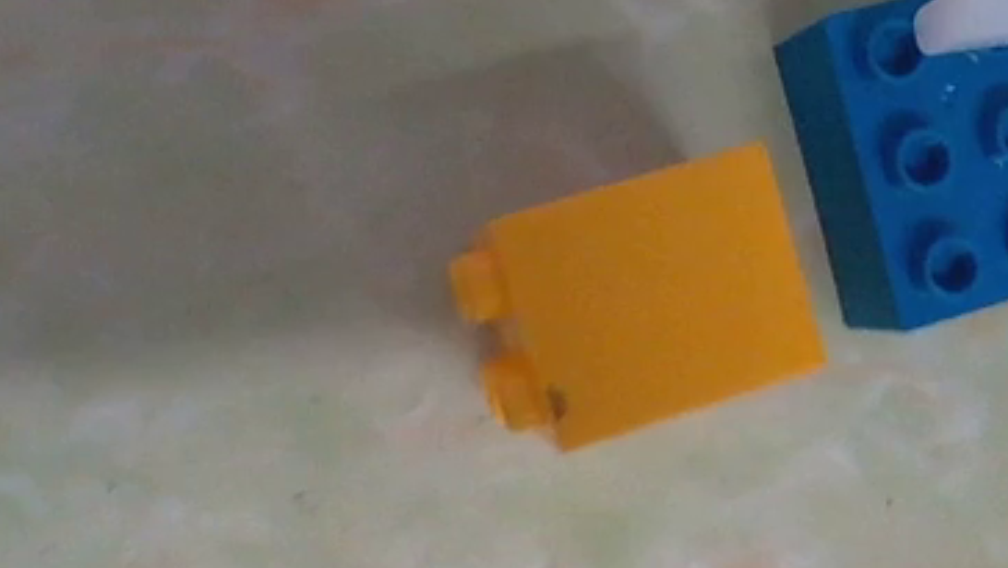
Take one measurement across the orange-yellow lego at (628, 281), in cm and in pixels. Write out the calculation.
Physical span ~ 3.0 cm
Edge pixels: (601, 191), (668, 413)
Span in pixels = sqrt((668 - 601)**2 + (413 - 191)**2) = 232 px
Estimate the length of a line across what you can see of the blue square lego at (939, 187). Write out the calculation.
Physical span ~ 4.7 cm
Edge pixels: (892, 3), (972, 311)
Span in pixels = sqrt((972 - 892)**2 + (311 - 3)**2) = 318 px
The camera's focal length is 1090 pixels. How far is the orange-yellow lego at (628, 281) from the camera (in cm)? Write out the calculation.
Depth = focal length * physical span / span in pixels = 1090 * 3.0 / 232 = 14.1 cm
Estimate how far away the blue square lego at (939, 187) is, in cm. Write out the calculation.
Depth = focal length * physical span / span in pixels = 1090 * 4.7 / 318 = 16.1 cm
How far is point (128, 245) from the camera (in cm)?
16.3
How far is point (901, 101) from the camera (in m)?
0.16
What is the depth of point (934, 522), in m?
0.18
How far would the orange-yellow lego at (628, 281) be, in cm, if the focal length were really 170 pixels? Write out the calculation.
Depth = focal length * physical span / span in pixels = 170 * 3.0 / 232 = 2.2 cm
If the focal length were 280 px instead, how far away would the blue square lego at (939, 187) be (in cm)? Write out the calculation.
Depth = focal length * physical span / span in pixels = 280 * 4.7 / 318 = 4.1 cm
